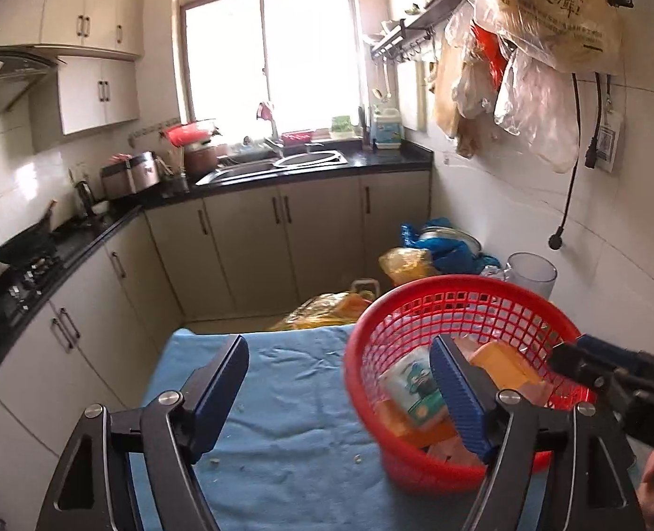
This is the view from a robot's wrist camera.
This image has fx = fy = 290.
[request] So how far is the blue cloth @ (286, 419) from pixel (103, 231)? I need it in centimeters. Leave out the unit.
[reply] 112.1
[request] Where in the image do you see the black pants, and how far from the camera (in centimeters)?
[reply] Can't see any black pants
[request] Nearer to camera: pixel (237, 134), or pixel (168, 173)?
[reply] pixel (168, 173)
[request] In terms of distance to the camera, which is greater: pixel (550, 341) or pixel (260, 327)?
[reply] pixel (260, 327)
[request] Find the green-white packet. Give the pixel, then the depth in centimeters.
[reply] (413, 386), 21.8 centimeters
